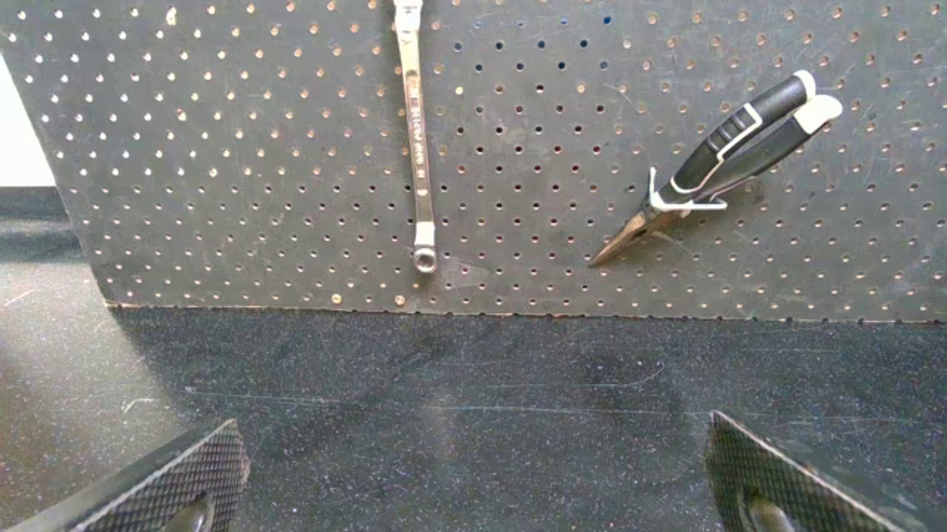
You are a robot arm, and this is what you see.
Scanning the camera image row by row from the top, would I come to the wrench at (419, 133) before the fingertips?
yes
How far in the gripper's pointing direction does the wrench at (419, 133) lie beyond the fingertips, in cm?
approximately 25.3 centimetres
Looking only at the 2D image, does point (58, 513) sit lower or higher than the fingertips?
lower
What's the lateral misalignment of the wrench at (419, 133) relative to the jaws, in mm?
46 millimetres to the left
